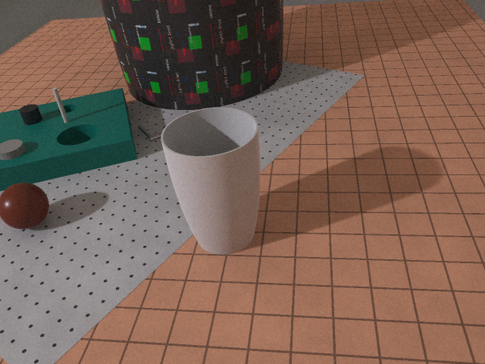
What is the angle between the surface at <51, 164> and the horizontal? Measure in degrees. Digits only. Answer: 90
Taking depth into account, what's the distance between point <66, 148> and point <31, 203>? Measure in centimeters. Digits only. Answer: 9
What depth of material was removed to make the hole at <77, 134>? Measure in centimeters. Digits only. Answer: 2
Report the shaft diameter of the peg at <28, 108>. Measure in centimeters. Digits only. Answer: 2
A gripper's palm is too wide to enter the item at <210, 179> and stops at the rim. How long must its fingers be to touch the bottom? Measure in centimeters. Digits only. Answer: 9
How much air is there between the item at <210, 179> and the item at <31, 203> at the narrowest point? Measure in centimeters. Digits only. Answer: 13
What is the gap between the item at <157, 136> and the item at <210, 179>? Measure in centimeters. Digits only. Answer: 15
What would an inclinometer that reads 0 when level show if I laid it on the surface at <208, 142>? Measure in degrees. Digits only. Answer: 88
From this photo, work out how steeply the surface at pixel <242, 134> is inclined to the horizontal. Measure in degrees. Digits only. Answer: 89
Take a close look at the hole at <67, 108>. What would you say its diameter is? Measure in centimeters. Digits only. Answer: 2
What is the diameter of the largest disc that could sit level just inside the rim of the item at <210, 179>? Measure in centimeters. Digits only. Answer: 6
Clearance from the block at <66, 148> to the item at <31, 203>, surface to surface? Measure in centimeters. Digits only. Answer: 5
